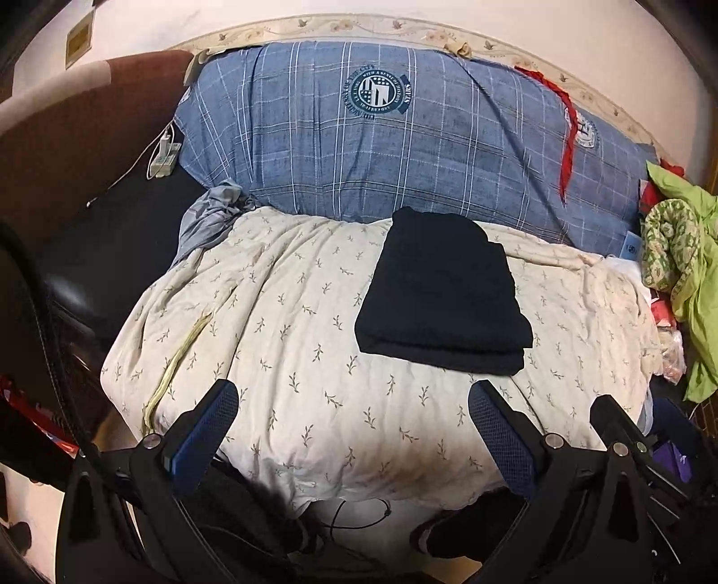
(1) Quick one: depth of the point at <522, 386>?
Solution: The depth is 345 mm.
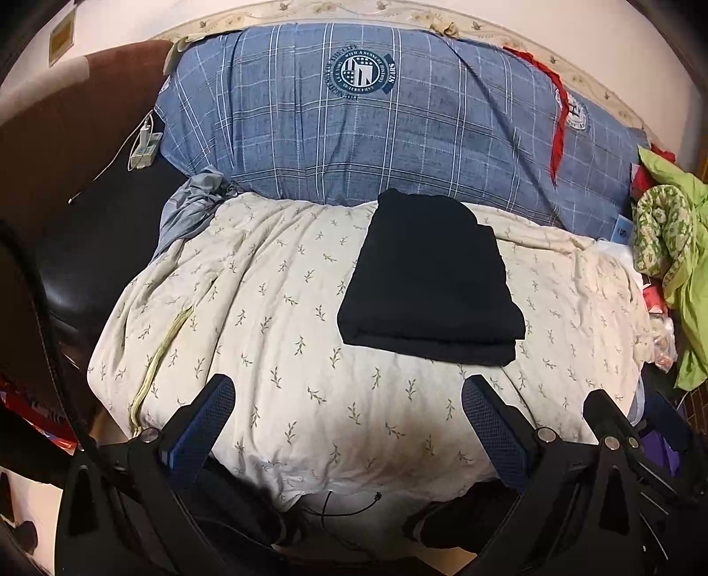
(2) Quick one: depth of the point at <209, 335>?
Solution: The depth is 339 mm.
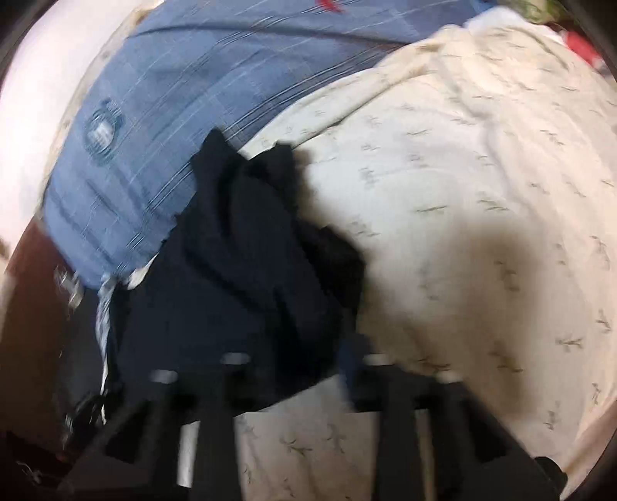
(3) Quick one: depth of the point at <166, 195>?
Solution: The depth is 469 mm.
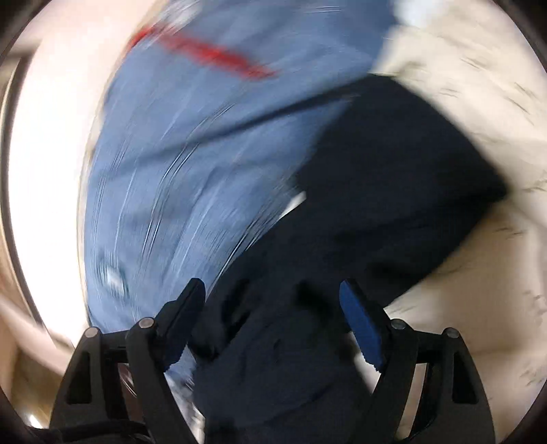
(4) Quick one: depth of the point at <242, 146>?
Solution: The depth is 303 mm.
